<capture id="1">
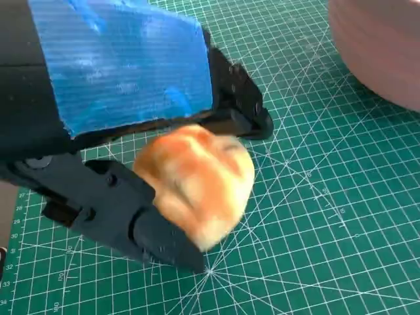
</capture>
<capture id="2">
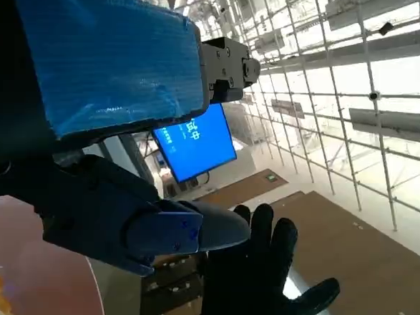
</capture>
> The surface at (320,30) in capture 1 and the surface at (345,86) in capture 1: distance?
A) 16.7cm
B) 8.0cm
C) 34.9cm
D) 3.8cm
B
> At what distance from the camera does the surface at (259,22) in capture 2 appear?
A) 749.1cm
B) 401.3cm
B
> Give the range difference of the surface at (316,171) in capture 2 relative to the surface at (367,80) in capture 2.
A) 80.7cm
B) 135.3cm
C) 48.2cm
B
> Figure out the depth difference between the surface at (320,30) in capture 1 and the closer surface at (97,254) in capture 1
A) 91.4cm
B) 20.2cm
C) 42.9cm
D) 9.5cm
D
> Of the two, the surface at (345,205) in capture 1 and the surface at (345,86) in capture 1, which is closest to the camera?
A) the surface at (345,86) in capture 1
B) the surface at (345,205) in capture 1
B
